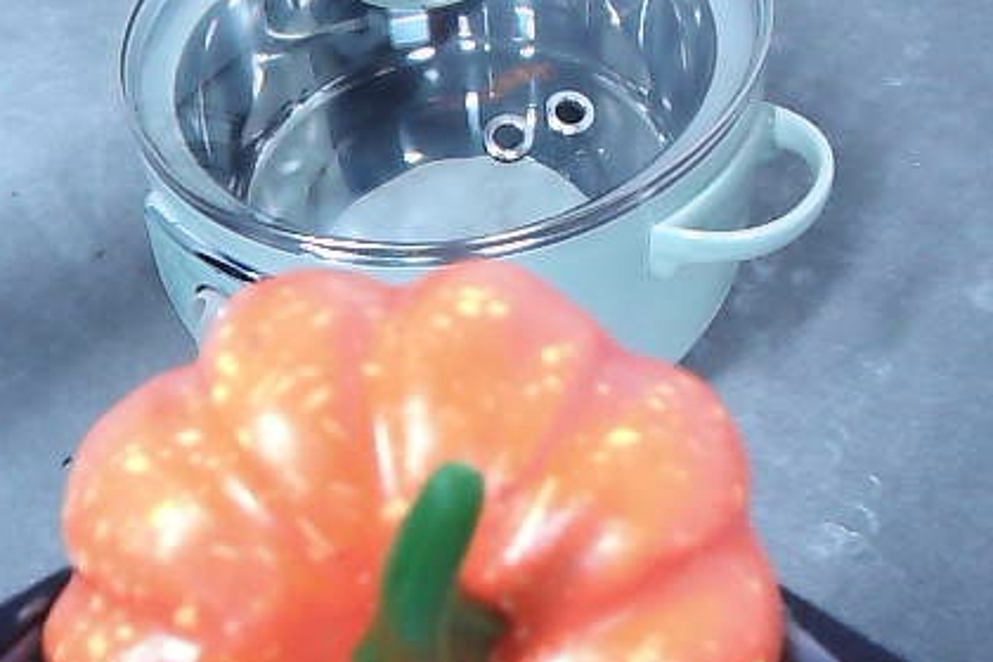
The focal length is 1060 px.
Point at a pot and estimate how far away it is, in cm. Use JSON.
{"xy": [651, 301], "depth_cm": 38.0}
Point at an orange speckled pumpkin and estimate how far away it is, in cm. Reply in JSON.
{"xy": [580, 540], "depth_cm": 9.2}
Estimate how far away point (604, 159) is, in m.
0.501
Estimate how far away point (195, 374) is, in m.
0.104
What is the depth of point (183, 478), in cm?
9.4
